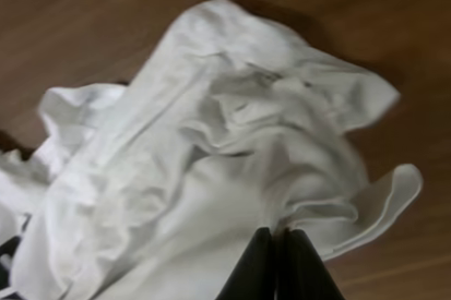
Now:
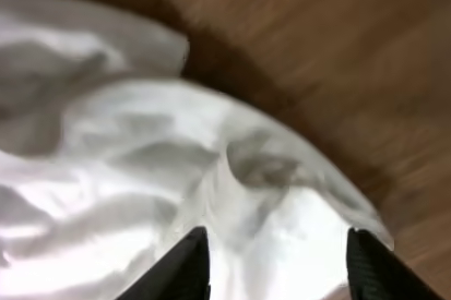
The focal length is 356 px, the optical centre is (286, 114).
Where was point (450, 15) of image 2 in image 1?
out of view
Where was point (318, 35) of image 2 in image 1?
out of view
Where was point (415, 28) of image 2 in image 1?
out of view
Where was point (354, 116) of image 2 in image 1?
out of view
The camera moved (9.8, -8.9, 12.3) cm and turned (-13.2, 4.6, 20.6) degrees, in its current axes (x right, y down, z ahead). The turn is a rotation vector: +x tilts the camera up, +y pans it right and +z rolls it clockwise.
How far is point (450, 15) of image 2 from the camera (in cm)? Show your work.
Same point in image 1: out of view, so can't triangulate
Estimated depth ≈ 12.1 cm
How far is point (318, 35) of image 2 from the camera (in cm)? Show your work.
Same point in image 1: out of view, so can't triangulate
Estimated depth ≈ 12.9 cm
